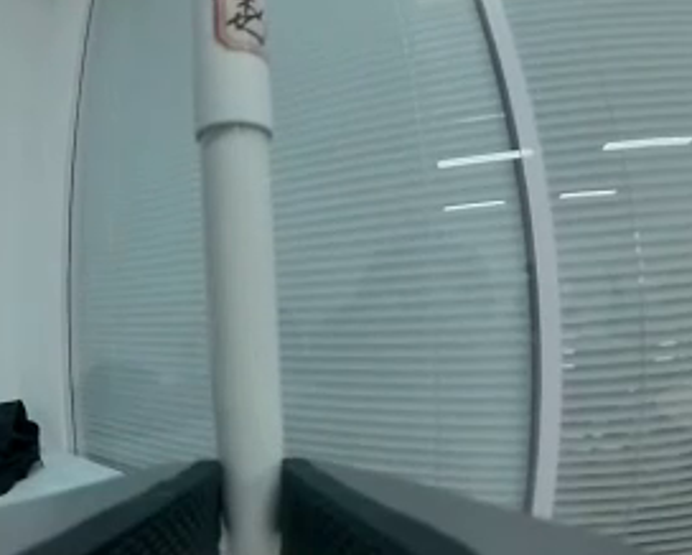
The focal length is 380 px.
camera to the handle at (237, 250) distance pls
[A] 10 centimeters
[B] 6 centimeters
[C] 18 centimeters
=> [A] 10 centimeters
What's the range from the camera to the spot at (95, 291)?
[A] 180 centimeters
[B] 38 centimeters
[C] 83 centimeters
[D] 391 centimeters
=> [C] 83 centimeters
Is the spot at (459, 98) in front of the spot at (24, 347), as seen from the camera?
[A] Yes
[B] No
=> [A] Yes
